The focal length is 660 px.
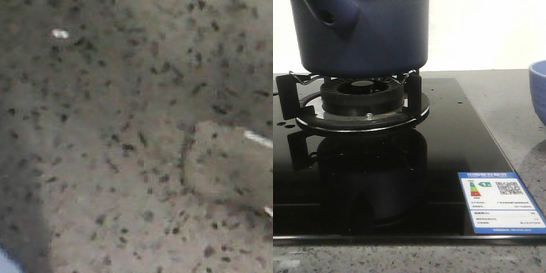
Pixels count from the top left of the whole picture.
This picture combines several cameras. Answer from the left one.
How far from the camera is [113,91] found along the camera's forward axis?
161 millimetres

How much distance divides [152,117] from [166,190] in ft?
0.06

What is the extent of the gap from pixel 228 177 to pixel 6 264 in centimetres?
5.6

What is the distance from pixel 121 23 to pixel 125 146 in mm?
29

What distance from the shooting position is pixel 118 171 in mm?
162

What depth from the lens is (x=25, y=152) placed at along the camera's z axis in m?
0.17

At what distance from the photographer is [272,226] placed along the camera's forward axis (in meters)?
0.16

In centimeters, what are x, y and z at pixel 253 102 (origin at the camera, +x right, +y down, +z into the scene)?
(2.7, -0.8, 15.6)

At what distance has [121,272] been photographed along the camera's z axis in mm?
163

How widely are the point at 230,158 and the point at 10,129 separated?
55mm

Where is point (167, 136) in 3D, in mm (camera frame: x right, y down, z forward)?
(7, 0, 160)

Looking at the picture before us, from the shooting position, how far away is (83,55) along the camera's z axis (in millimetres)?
162

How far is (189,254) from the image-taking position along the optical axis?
0.525ft

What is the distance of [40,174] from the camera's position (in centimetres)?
16.6
